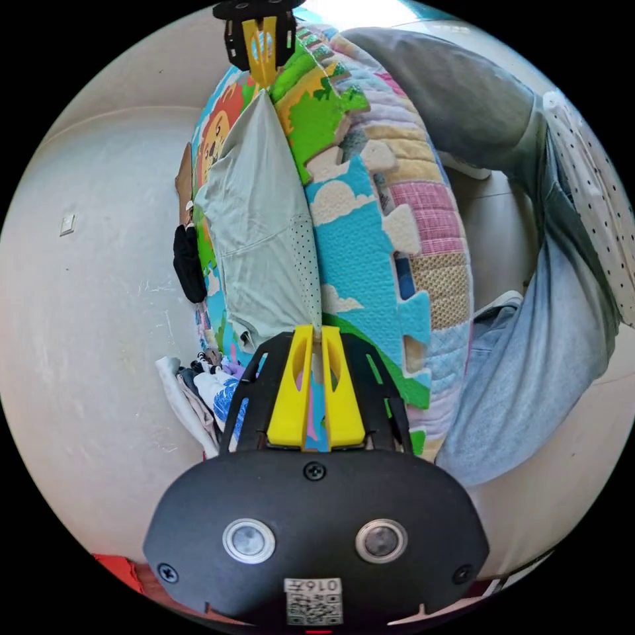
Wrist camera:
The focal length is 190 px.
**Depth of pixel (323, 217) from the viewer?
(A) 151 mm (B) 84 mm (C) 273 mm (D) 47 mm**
A

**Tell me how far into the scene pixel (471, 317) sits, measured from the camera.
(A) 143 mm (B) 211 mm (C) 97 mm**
A

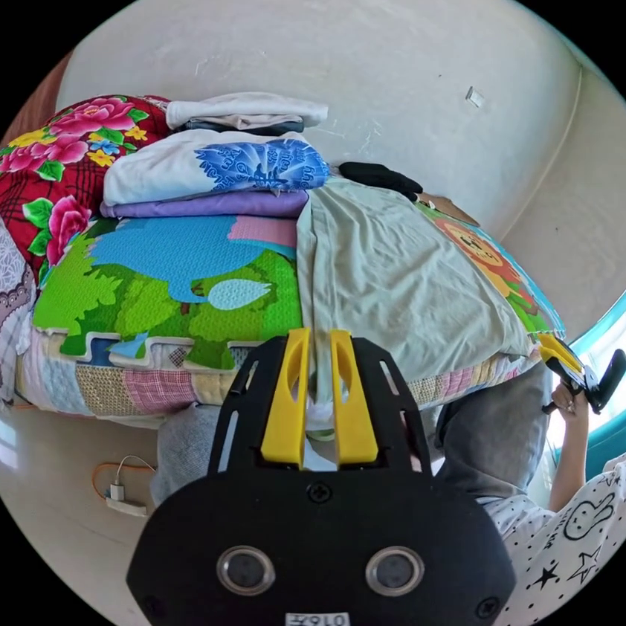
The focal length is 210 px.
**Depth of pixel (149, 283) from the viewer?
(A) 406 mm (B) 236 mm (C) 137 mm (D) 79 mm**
B

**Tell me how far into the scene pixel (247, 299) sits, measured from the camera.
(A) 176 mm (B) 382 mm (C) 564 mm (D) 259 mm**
D

